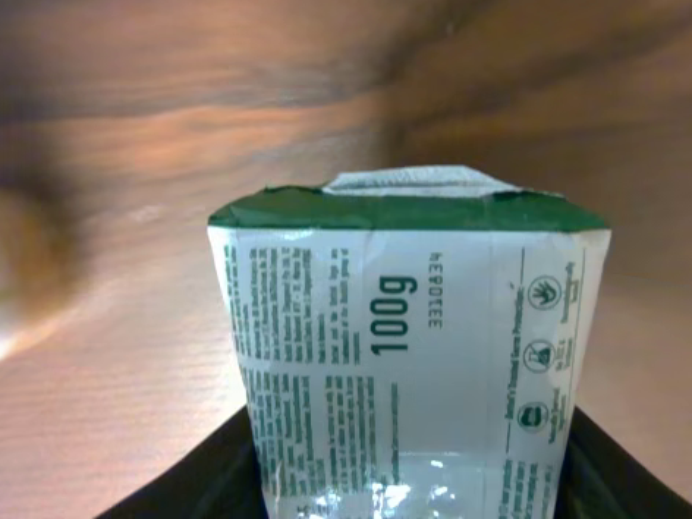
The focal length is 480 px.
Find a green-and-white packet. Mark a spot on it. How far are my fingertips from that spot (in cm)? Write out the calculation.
Where the fingertips would meet: at (411, 427), depth ≈ 9.5 cm
Green-and-white packet: at (411, 274), depth ≈ 6.0 cm
Forward = object depth − fingertip depth = 6.0 − 9.5 = -3.5 cm
Right of the fingertips ≈ 0.0 cm
Down from the fingertips ≈ -3.2 cm
Distance = √(forward² + right² + down²) = √((-3.5)² + 0.0² + (-3.2)²) = 4.7 cm
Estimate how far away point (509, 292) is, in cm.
6.0
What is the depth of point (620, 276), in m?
0.13
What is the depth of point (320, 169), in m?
0.13
